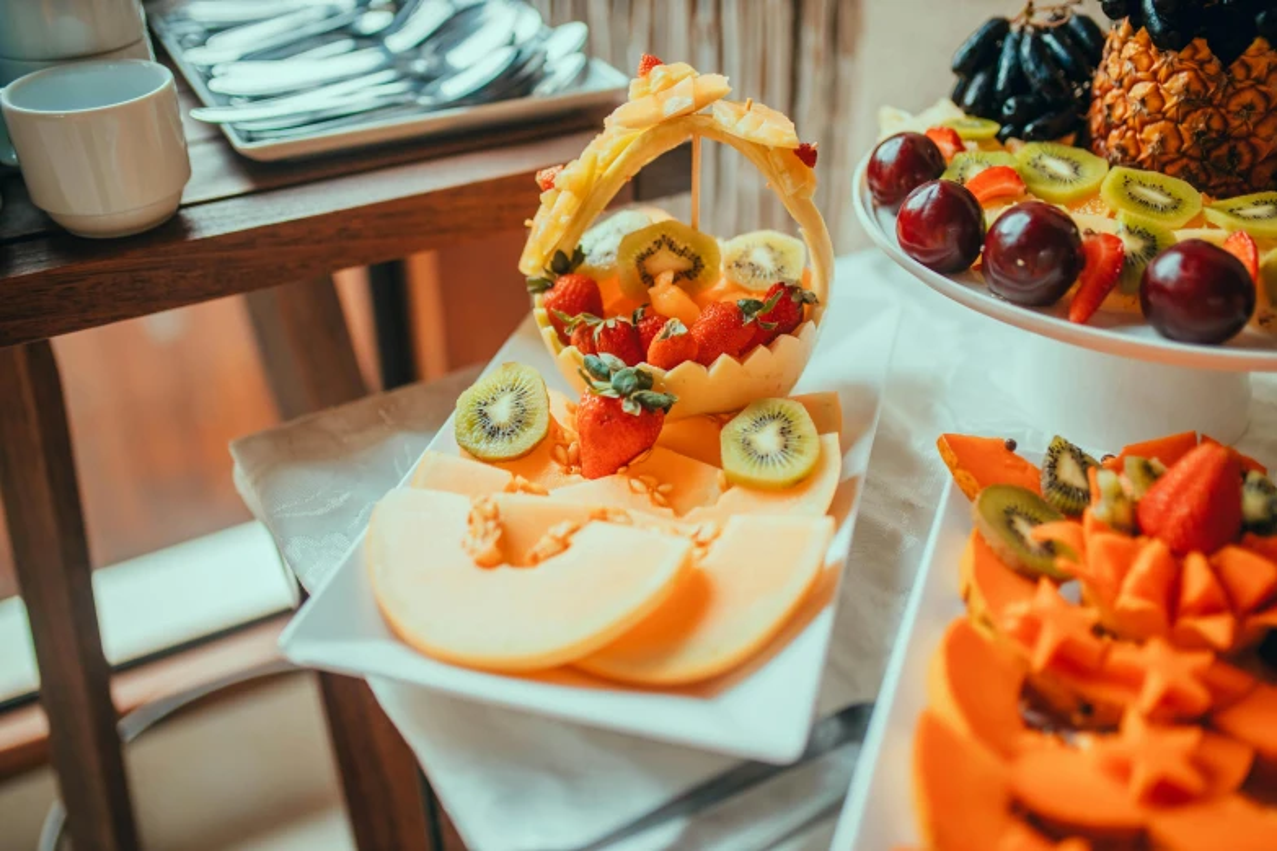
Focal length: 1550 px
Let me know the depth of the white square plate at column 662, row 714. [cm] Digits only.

61.3

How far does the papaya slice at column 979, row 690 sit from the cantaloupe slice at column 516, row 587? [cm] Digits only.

19.3

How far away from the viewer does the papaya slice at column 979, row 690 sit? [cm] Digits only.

59.8

